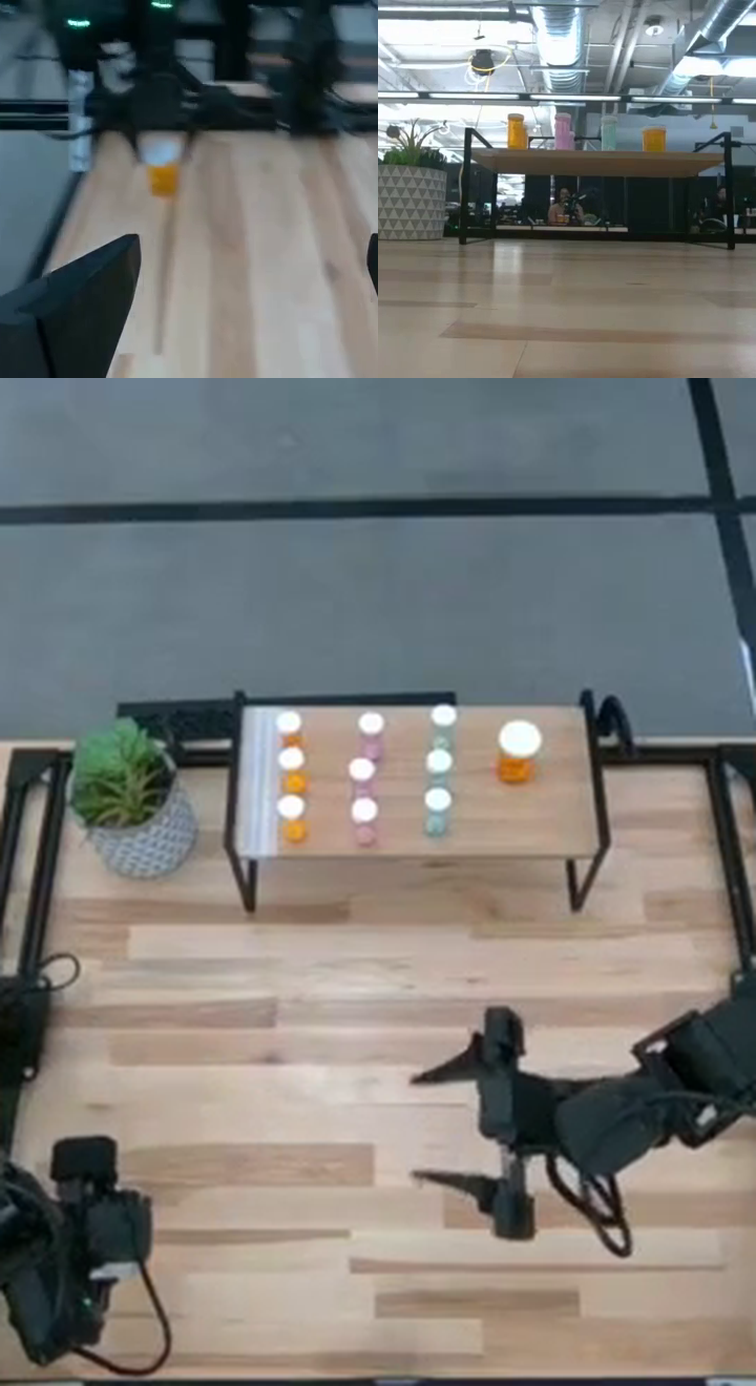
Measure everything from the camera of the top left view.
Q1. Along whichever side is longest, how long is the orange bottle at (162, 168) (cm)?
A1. around 7.8 centimeters

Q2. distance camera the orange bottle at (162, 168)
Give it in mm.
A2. around 453 millimeters

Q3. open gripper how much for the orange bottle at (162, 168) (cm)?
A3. around 4.0 centimeters

